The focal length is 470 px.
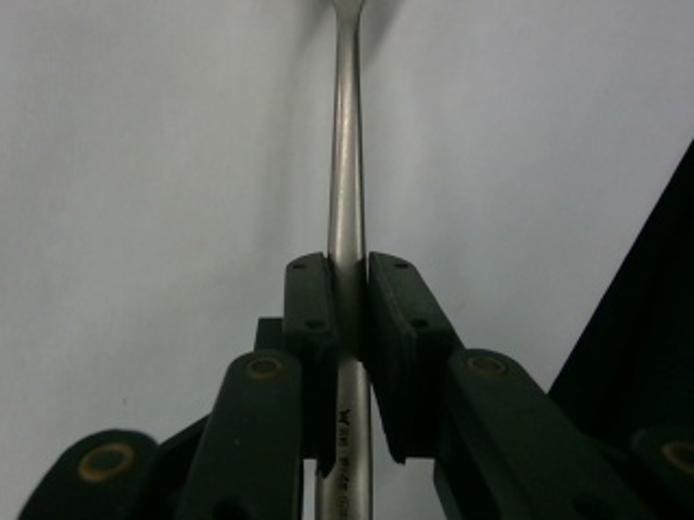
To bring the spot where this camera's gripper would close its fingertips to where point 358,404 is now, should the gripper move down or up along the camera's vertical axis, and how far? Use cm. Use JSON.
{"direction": "down", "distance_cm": 2.0}

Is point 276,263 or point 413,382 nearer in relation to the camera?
point 413,382

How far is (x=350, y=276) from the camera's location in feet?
0.307

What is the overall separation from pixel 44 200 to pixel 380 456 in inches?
4.54

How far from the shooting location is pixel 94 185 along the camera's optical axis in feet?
0.395

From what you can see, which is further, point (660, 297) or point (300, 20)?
point (660, 297)

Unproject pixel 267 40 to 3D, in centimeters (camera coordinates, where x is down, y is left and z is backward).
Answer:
(-5.9, 2.1, -12.5)

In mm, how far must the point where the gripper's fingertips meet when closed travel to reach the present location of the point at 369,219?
26

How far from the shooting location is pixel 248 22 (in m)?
0.124

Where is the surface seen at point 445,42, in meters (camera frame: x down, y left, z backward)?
(-0.059, -0.027, -0.131)

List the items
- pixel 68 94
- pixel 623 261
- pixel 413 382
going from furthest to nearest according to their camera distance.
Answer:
pixel 623 261 → pixel 68 94 → pixel 413 382

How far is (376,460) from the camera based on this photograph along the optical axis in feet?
0.434

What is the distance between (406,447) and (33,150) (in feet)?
0.389

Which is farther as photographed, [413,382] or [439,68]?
[439,68]

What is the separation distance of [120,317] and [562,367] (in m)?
0.125

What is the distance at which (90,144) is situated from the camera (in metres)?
0.120

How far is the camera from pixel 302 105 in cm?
12.7

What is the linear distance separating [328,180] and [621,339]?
0.323 feet

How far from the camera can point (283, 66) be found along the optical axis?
0.126 metres

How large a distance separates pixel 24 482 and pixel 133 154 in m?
0.095

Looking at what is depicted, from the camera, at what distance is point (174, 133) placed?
123mm

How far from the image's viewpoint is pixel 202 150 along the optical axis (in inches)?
4.87

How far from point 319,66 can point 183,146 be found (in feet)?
0.140

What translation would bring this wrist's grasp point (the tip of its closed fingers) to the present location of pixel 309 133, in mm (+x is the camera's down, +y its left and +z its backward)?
(-42, 10, -13)

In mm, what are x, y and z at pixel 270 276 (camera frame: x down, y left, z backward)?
(4, 21, -127)

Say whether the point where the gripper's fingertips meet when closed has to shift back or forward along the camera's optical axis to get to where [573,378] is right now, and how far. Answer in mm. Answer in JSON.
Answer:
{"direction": "forward", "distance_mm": 27}

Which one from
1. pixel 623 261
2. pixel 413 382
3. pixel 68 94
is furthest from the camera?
pixel 623 261
